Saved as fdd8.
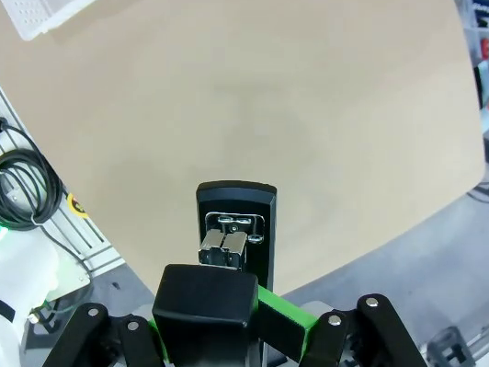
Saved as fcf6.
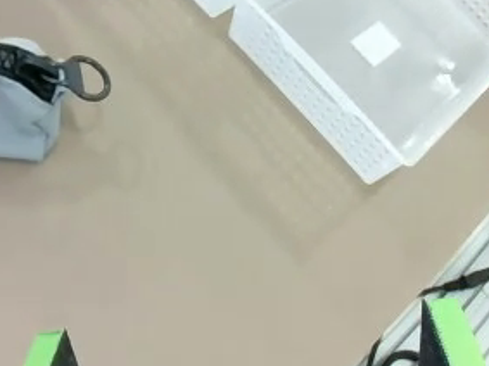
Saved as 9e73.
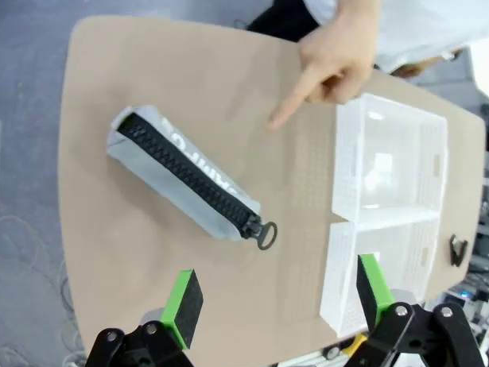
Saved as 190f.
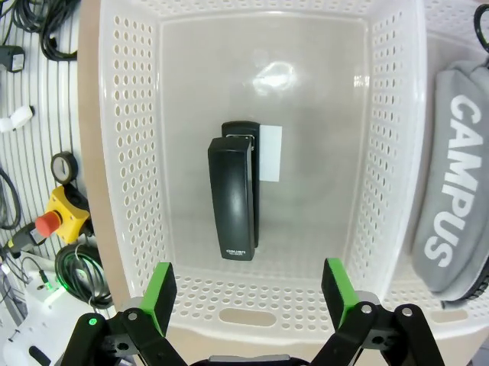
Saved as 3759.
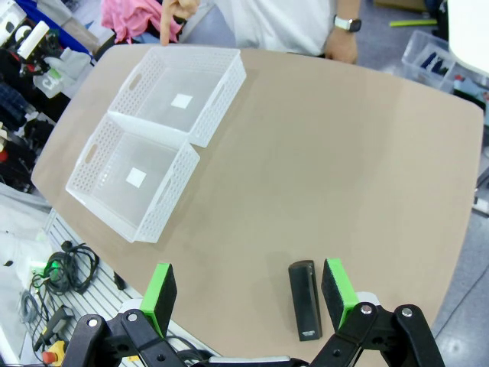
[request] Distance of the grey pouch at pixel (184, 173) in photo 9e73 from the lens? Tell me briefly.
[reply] Maybe 29.5 centimetres.
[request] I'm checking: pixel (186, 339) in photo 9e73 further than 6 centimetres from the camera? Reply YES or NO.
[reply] YES
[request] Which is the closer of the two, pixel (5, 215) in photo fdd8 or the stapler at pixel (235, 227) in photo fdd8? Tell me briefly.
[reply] Closer: the stapler at pixel (235, 227) in photo fdd8
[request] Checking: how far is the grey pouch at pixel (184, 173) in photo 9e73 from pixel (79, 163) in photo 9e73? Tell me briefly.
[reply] Just about 15.6 centimetres.
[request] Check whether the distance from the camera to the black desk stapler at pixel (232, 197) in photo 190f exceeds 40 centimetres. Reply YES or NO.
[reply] NO
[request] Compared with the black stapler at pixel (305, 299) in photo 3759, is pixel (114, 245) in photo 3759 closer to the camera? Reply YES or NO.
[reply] NO
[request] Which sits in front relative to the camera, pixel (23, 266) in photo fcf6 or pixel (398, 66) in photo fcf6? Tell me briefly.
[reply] Pixel (23, 266) in photo fcf6 is nearer.
